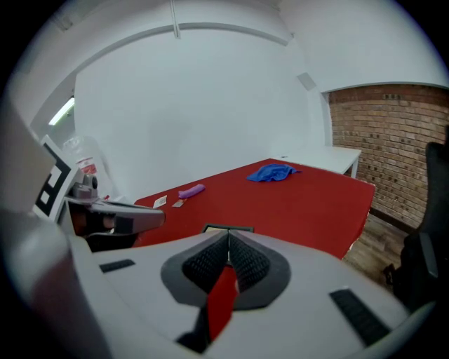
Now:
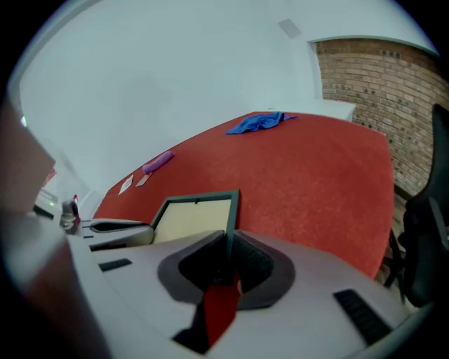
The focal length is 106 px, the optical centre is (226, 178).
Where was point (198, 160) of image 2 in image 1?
[226, 199]
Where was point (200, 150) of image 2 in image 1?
[226, 189]
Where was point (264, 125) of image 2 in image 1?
[275, 177]
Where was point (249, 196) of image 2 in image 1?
[259, 229]
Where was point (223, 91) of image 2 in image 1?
[247, 140]
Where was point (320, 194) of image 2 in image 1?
[299, 232]
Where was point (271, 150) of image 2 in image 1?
[277, 200]
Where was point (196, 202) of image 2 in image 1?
[228, 228]
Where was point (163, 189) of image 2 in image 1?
[200, 215]
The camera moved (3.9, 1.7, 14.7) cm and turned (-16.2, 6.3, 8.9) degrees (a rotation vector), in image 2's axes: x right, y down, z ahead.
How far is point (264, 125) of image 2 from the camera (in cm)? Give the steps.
In image 1: (275, 177)
Lens distortion: too large to triangulate
Depth by eye ≈ 37.4 cm
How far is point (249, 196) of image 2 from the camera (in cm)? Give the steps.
In image 1: (259, 229)
Lens distortion: small
With the camera's turn undone = (259, 229) rotated by (16.2, -6.3, -8.9) degrees = (249, 191)
Shift in y = 191 − 196 = -5 px, too small to triangulate
Depth by eye ≈ 16.1 cm
